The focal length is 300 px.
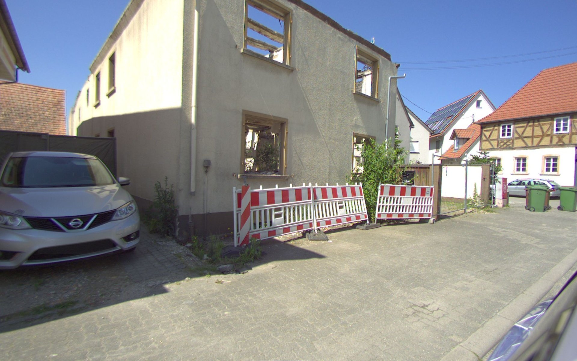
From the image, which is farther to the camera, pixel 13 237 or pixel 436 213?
pixel 436 213

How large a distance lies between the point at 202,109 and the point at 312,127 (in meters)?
3.15

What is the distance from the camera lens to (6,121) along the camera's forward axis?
28.1 metres

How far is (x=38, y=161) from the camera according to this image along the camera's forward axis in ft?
15.5

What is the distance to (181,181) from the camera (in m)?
5.49

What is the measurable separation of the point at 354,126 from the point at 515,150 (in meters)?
24.4

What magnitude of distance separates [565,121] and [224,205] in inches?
1132

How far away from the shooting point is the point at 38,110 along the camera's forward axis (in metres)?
30.5

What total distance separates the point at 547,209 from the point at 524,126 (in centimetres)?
1548

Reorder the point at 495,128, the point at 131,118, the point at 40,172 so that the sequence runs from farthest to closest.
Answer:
the point at 495,128
the point at 131,118
the point at 40,172

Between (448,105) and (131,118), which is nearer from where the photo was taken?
(131,118)

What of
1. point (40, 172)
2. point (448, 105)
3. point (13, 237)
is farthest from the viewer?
point (448, 105)

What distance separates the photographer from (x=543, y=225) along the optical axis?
9.34m

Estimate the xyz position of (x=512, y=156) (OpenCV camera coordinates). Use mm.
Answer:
(19890, -1684, 26056)

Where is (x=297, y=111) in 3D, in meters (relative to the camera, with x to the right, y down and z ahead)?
(0.31, -1.57, 7.44)

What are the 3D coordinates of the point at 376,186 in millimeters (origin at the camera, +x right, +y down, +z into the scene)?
(2684, 275, 8699)

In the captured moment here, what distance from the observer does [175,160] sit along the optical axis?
5.65m

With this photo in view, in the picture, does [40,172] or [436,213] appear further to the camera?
[436,213]

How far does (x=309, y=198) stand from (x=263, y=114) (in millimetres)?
2071

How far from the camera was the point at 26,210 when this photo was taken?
3.47m

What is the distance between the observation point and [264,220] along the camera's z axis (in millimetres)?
6839

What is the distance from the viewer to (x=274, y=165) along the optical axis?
7430 mm

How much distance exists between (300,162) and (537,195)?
11.9 m
